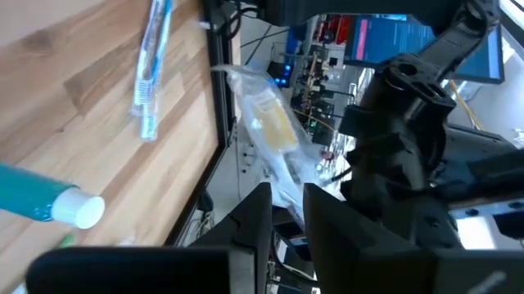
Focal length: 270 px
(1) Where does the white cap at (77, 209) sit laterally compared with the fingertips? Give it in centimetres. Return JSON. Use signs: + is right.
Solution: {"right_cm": -12.7}
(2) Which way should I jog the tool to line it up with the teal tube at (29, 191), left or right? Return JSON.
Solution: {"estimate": "left"}
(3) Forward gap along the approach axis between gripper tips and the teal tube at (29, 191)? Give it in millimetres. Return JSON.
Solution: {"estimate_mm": 55}
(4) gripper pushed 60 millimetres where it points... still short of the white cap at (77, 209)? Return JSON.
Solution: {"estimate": false}
